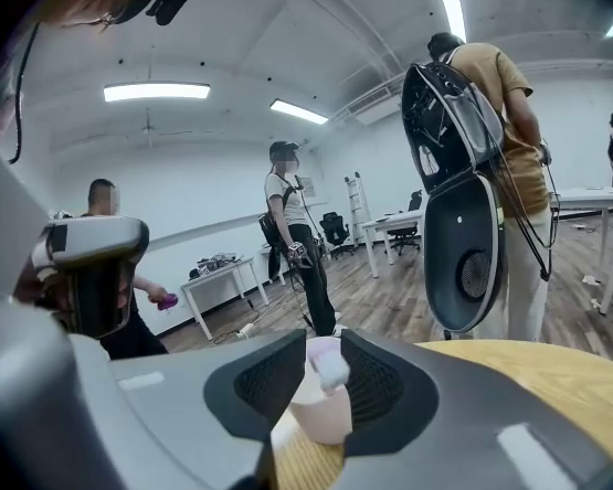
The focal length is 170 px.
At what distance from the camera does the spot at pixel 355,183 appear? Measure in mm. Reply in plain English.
The distance from the camera to the spot at pixel 355,183 is 3886 millimetres.

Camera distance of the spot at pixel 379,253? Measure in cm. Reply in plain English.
In camera coordinates, the spot at pixel 379,253 has a depth of 307.9 centimetres.

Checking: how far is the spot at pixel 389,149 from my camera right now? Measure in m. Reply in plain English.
In this image, the depth of the spot at pixel 389,149 is roughly 3.085 metres.

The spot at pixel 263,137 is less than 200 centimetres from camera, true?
nope

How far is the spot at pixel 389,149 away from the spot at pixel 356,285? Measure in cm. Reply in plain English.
The actual distance between the spot at pixel 389,149 and the spot at pixel 356,285 is close to 302.0 centimetres.

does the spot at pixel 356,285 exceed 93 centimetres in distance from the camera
yep

